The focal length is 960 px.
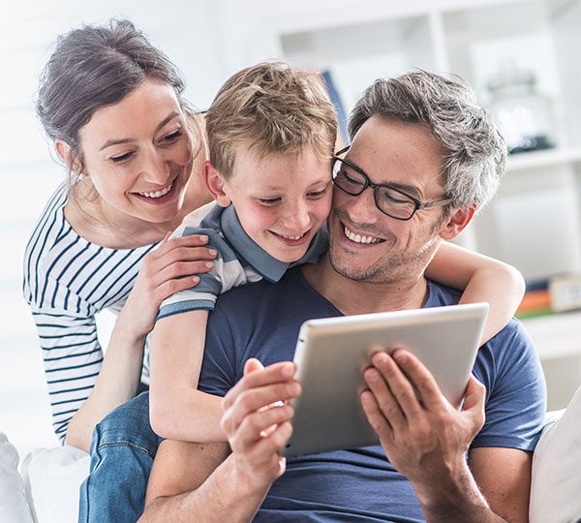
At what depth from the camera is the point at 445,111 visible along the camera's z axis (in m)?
1.77

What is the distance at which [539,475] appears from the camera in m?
1.66

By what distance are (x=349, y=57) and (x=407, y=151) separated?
2.14 m

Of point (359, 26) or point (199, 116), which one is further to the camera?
point (359, 26)

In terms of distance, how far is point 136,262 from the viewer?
2141mm

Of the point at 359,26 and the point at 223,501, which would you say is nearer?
the point at 223,501

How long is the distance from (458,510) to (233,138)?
70 cm

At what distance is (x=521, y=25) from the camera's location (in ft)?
12.5

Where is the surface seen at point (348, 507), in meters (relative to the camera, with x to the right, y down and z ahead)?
(0.10, 0.42, 1.65)

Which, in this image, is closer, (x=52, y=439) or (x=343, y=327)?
(x=343, y=327)

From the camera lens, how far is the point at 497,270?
1.84 m

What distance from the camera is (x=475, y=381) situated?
151 centimetres

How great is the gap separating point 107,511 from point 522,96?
8.51ft

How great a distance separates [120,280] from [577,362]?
7.52ft

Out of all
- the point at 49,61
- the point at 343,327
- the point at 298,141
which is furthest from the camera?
the point at 49,61

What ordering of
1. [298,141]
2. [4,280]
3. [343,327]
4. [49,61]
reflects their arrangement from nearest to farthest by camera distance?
[343,327], [298,141], [49,61], [4,280]

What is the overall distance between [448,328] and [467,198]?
50cm

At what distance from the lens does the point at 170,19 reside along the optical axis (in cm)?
354

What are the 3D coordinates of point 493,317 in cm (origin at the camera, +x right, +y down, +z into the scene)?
(37, 10, 176)

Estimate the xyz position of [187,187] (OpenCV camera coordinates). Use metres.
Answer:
(-0.22, -0.16, 2.05)

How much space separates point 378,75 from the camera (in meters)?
3.79

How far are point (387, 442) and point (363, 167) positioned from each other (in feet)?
1.70

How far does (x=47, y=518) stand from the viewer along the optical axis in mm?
1943
